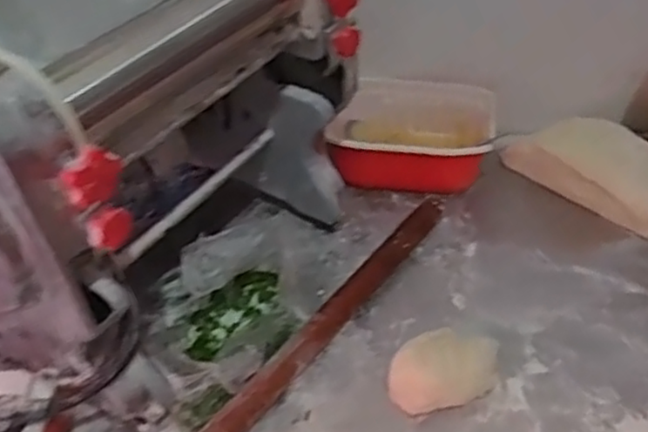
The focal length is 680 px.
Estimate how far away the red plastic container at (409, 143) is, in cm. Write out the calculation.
Edges: (324, 130), (492, 143)
True span ≈ 20.2 cm
Span in the image = √((492 - 324)² + (143 - 130)²) = 169 px
Depth = focal length · true span / span in the image = 680 · 20.2 / 169 = 81.3 cm
